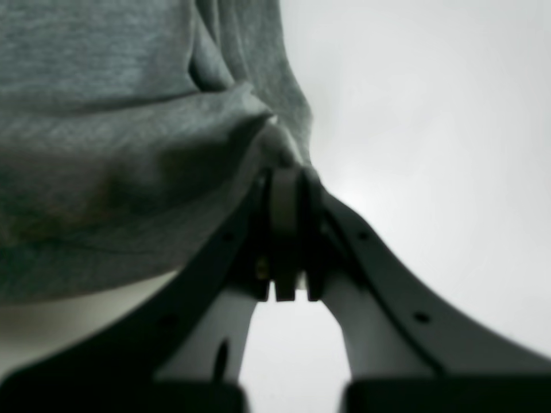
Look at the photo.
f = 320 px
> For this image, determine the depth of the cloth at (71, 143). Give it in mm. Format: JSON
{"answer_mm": 117}
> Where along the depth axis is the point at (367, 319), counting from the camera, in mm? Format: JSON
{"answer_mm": 69}
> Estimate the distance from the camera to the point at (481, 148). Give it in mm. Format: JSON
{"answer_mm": 217}
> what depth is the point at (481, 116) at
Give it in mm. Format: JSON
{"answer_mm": 210}
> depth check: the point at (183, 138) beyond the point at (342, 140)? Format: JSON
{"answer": false}
